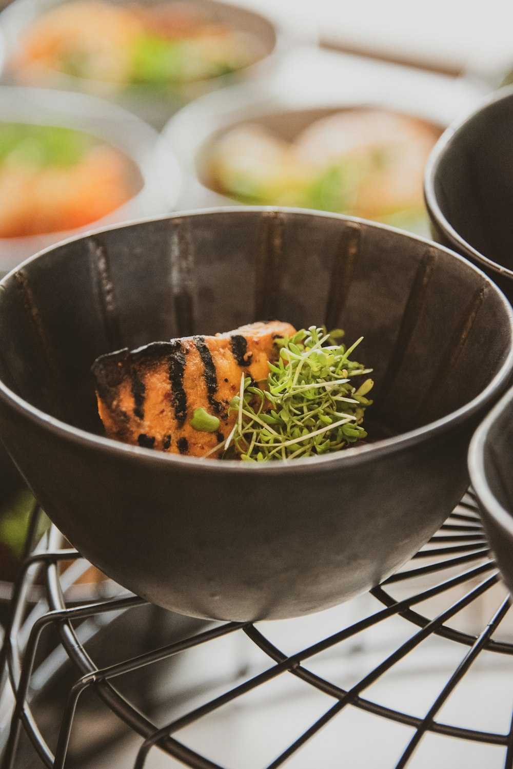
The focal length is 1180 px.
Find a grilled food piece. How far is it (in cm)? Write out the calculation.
Location: (181, 387)
Endpoints: (101, 419), (295, 330)
Apparent size = √((295 − 101)² + (419 − 330)²) = 213 px
True size ≈ 5.6 cm
Distance from the camera = focal length × true size / apparent size = 1180 × 5.6 / 213 = 31.0 cm
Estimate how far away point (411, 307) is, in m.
0.335
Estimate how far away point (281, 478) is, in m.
0.249
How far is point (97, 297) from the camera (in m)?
0.338
